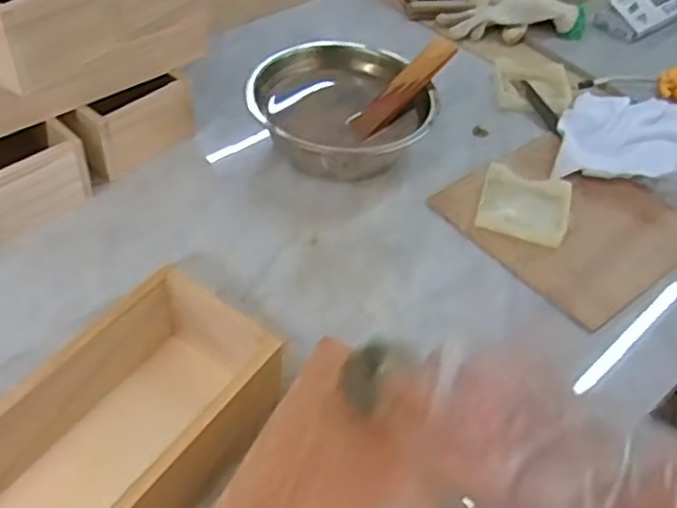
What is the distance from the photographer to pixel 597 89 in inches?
30.84

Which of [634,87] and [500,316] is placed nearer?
[500,316]

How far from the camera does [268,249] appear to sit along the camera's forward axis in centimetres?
57.5

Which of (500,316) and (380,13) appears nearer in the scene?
(500,316)

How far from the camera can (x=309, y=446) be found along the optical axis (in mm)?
368

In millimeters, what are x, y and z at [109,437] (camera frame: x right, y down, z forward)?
(-152, 121, 450)

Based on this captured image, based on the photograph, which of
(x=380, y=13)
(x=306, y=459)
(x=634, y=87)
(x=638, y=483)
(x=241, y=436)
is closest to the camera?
(x=638, y=483)

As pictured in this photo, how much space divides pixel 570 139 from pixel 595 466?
447 mm

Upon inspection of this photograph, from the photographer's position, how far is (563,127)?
2.324ft

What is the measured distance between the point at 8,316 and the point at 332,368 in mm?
250

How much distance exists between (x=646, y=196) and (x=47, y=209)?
53.6 centimetres

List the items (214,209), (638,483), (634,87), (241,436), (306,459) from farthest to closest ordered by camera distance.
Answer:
(634,87), (214,209), (241,436), (306,459), (638,483)

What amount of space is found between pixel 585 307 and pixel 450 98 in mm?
297

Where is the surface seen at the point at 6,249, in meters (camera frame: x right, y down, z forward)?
(-0.271, -0.004, 0.548)

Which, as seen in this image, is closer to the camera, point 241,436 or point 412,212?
point 241,436

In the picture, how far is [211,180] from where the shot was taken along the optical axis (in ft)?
2.136

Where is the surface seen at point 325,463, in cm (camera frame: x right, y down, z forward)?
(-0.7, 10.9, 36.0)

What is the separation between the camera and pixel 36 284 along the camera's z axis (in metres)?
0.507

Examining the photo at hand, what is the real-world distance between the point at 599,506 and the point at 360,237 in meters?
0.326

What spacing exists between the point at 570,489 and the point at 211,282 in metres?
0.322

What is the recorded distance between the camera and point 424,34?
0.835 meters

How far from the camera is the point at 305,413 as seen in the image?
38.3cm

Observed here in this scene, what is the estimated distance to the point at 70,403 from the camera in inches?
17.68
